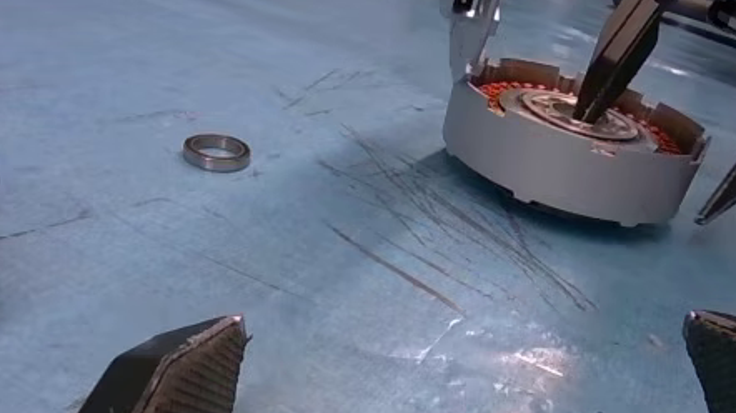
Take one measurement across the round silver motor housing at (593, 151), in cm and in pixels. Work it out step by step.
Physical size ≈ 8.5 cm
Endpoints: (448, 106), (690, 181)
Apparent size = √((690 - 448)² + (181 - 106)²) = 253 px
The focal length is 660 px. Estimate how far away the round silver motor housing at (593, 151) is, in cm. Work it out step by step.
Distance = focal length × physical size / apparent size = 660 × 8.5 / 253 = 22.2 cm
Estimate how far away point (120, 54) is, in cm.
27.4
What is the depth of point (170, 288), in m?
0.146
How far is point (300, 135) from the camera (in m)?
0.239
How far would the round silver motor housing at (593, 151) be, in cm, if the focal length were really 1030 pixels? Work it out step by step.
Distance = focal length × physical size / apparent size = 1030 × 8.5 / 253 = 34.6 cm
